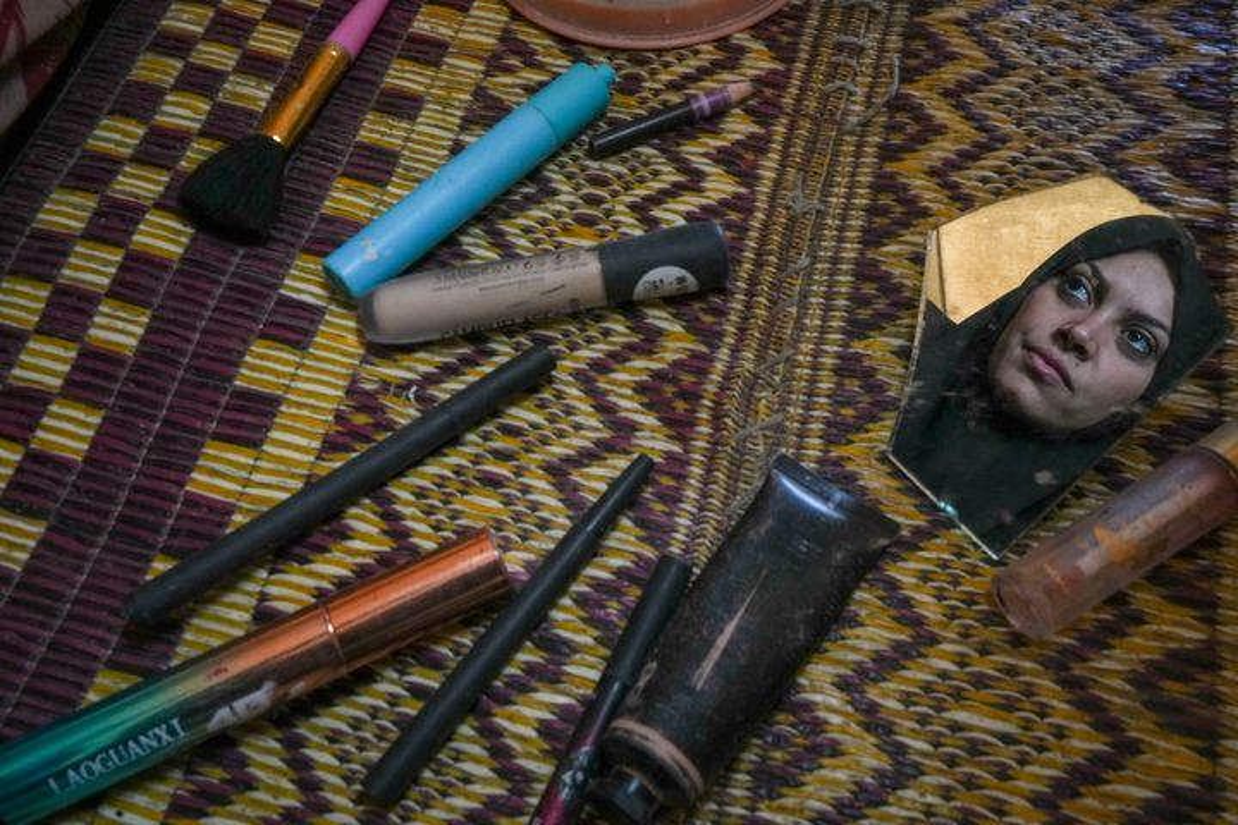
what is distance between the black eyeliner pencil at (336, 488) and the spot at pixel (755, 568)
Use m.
Around 0.118 meters, point to point.
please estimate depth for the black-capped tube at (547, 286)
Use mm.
I'd estimate 527 millimeters.
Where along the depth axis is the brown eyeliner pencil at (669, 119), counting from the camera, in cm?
The depth is 56.1 centimeters.
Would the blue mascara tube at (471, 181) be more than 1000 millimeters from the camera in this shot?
No.
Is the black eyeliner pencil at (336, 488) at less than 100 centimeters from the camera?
Yes.
